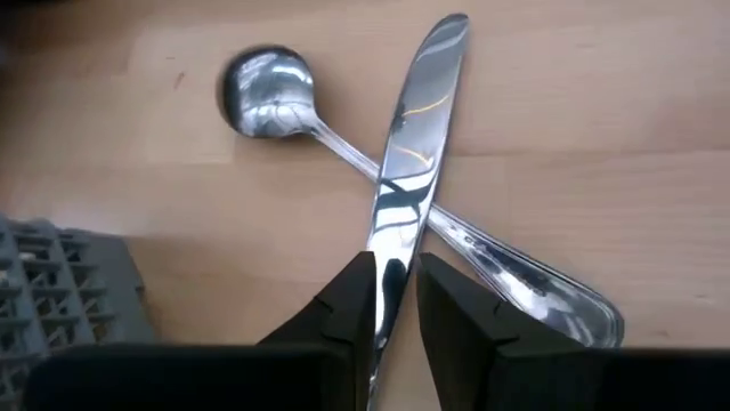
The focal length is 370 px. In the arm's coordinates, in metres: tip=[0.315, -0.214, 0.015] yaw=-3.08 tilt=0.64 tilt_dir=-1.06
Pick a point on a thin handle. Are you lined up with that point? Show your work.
Thin handle: pixel (561, 303)
Going straight down, the gripper lands at: (409, 268)
Gap right in the image ~ 0.046 m
Gap up in the image ~ -0.011 m
Image right, in the arm's axes = (cos(yaw), sin(yaw)) = (cos(-3.08), sin(-3.08)) = (-0.998, -0.062)
Image up, in the arm's axes = (-sin(yaw), cos(yaw)) = (0.062, -0.998)
Move = gap right * image right + gap up * image up = 0.046 * (-0.998, -0.062) + (-0.011) * (0.062, -0.998) = (-0.047, 0.008) m
Target = tip + move = (0.315, -0.214) + (-0.047, 0.008) = (0.268, -0.206) m
Distance to move = sqrt((-0.047)**2 + 0.008**2) = 0.048 m
Lined up (within 0.02 m)? 0.048 >= 0.02, so no
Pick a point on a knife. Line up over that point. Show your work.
Knife: pixel (419, 126)
Going straight down, the gripper lands at: (409, 268)
Gap right in the image ~ 0.005 m
Gap up in the image ~ 0.050 m
Image right, in the arm's axes = (cos(yaw), sin(yaw)) = (cos(-3.08), sin(-3.08)) = (-0.998, -0.062)
Image up, in the arm's axes = (-sin(yaw), cos(yaw)) = (0.062, -0.998)
Move = gap right * image right + gap up * image up = 0.005 * (-0.998, -0.062) + 0.050 * (0.062, -0.998) = (-0.002, -0.050) m
Target = tip + move = (0.315, -0.214) + (-0.002, -0.050) = (0.313, -0.264) m
Distance to move = sqrt((-0.002)**2 + (-0.050)**2) = 0.050 m
Lined up before moving (within 0.02 m)? 0.050 >= 0.02, so no
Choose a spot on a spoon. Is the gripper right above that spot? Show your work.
Spoon: pixel (267, 81)
Going straight down, the gripper lands at: (409, 268)
Gap right in the image ~ -0.055 m
Gap up in the image ~ 0.076 m
Image right, in the arm's axes = (cos(yaw), sin(yaw)) = (cos(-3.08), sin(-3.08)) = (-0.998, -0.062)
Image up, in the arm's axes = (-sin(yaw), cos(yaw)) = (0.062, -0.998)
Move = gap right * image right + gap up * image up = -0.055 * (-0.998, -0.062) + 0.076 * (0.062, -0.998) = (0.060, -0.072) m
Target = tip + move = (0.315, -0.214) + (0.060, -0.072) = (0.375, -0.286) m
Distance to move = sqrt(0.060**2 + (-0.072)**2) = 0.094 m
Lined up (within 0.02 m)? 0.094 >= 0.02, so no
